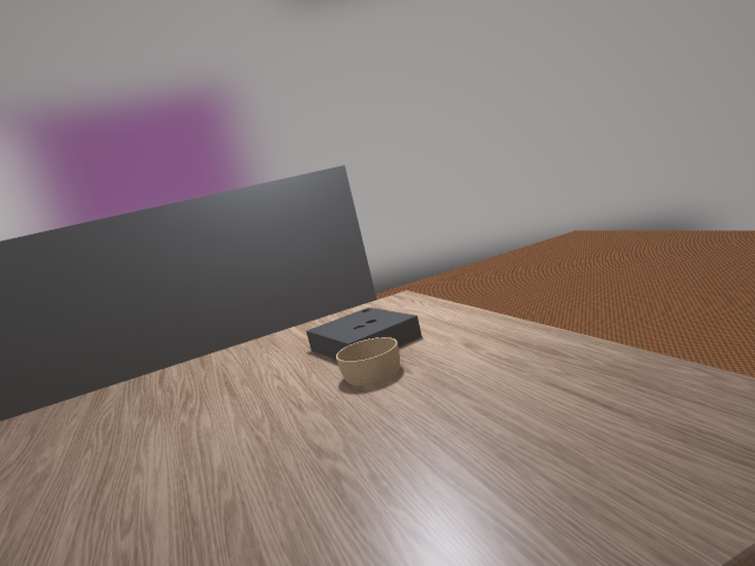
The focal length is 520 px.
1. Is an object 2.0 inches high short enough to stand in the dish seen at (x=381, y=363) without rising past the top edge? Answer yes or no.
no
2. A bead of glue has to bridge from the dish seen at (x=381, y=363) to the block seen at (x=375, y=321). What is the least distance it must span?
approx. 0.4 inches
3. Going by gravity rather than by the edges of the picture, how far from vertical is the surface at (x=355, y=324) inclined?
approx. 89 deg
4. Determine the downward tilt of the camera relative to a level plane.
approx. 11 deg
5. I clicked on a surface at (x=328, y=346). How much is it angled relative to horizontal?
approx. 90 deg
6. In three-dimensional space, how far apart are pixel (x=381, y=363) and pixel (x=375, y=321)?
approx. 7.1 inches
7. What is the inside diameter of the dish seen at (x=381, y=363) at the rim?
approx. 3.2 inches
